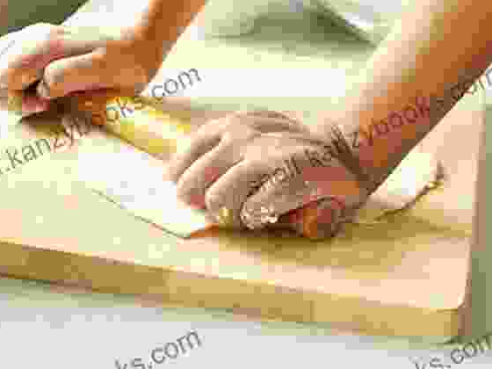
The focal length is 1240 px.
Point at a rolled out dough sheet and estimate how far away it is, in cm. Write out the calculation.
Pixel: (190, 220)
Edge pixels: (79, 178), (427, 189)
Span in pixels = √((427 - 79)² + (189 - 178)²) = 348 px
Physical span ≈ 28.3 cm
Depth = focal length × physical span / span in pixels = 1240 × 28.3 / 348 = 100.8 cm
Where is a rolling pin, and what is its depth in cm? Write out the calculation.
Pixel: (167, 142)
Edge pixels: (75, 92), (338, 229)
Span in pixels = √((338 - 75)² + (229 - 92)²) = 297 px
Physical span ≈ 25.7 cm
Depth = focal length × physical span / span in pixels = 1240 × 25.7 / 297 = 107.3 cm
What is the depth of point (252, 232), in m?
0.95
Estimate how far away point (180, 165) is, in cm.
96.9
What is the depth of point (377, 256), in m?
0.92
